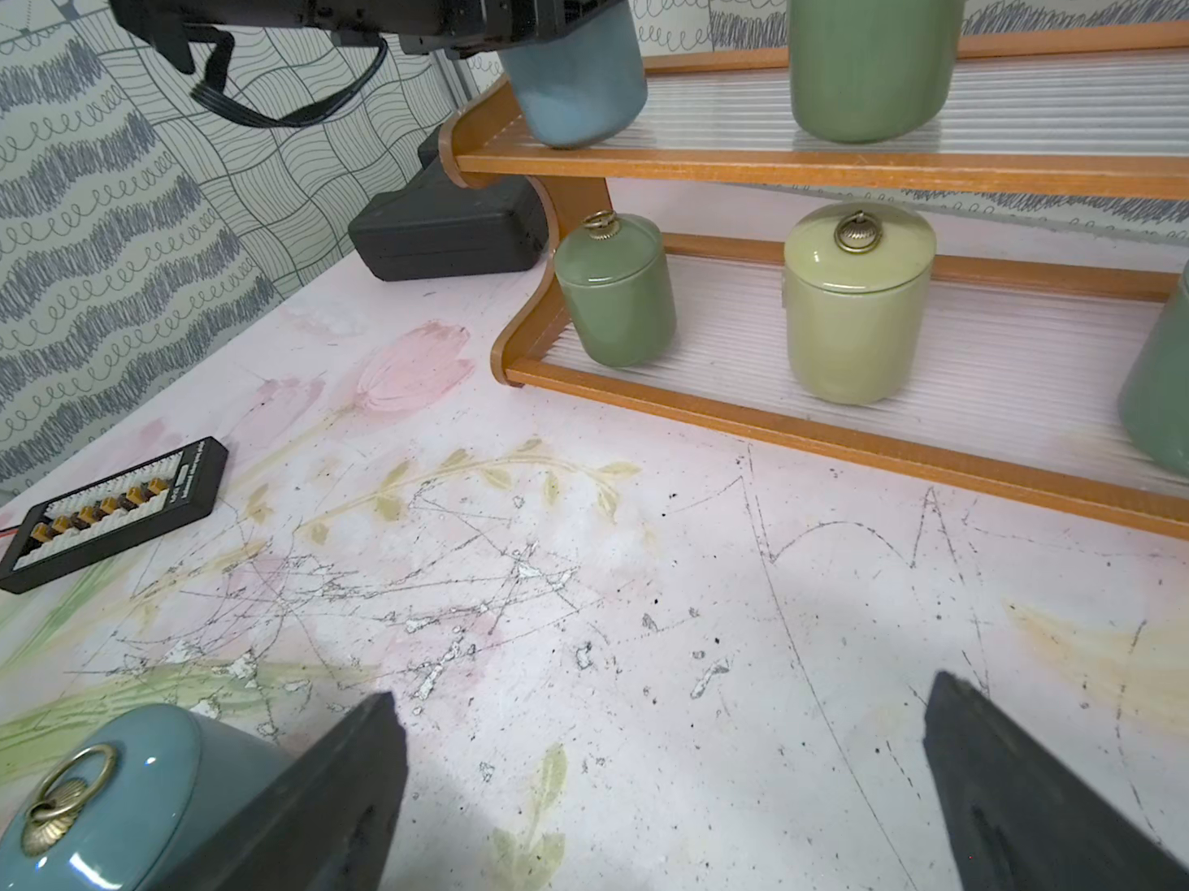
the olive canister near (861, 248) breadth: 0.076 metres
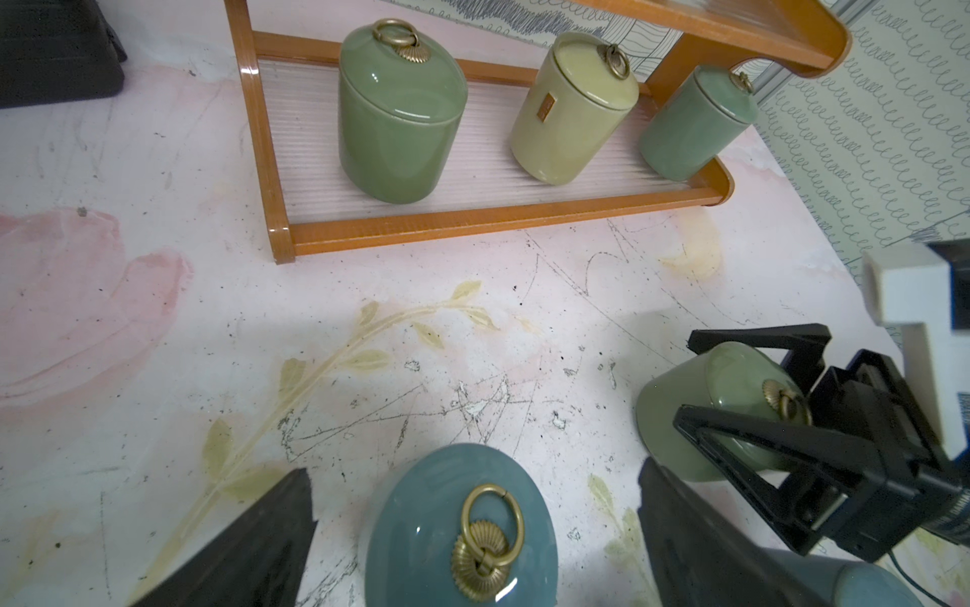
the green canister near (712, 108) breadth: 0.074 metres
